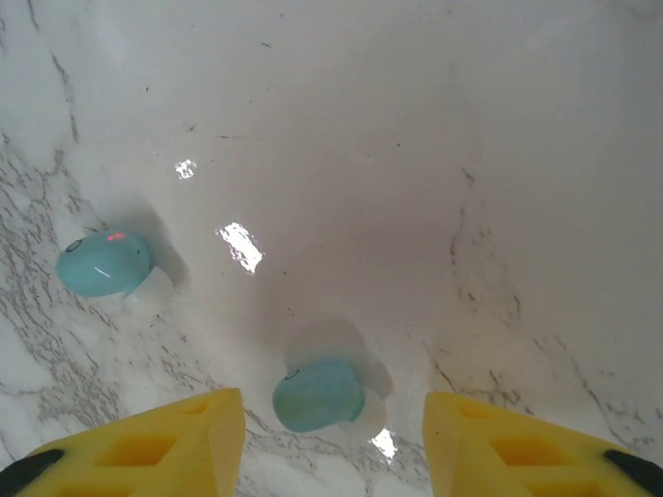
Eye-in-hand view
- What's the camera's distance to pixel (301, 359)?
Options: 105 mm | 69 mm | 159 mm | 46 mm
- 105 mm
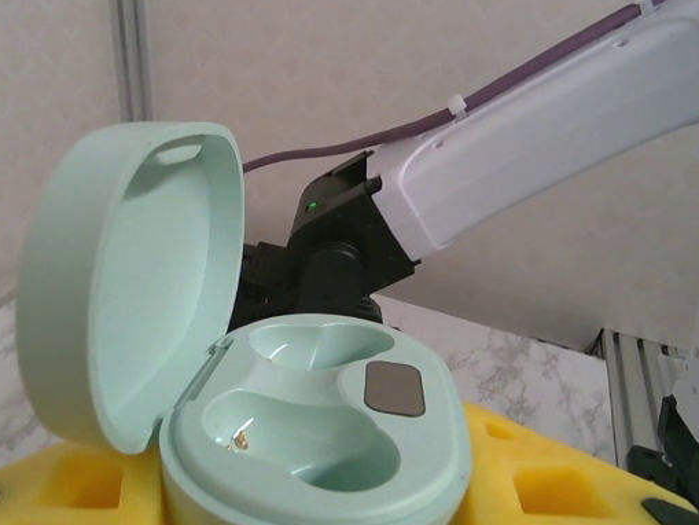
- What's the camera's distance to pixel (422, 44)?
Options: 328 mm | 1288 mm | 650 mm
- 650 mm
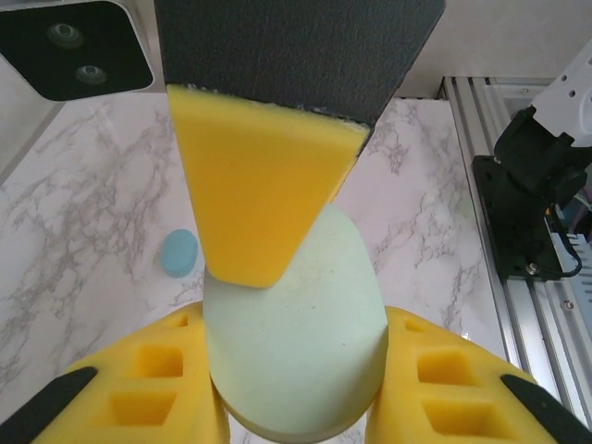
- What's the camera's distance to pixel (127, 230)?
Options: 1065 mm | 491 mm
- 491 mm
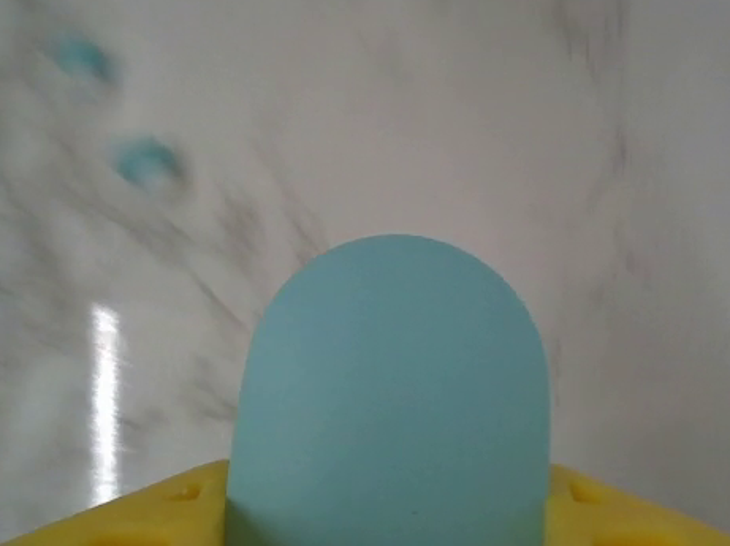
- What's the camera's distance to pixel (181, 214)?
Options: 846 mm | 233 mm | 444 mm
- 233 mm
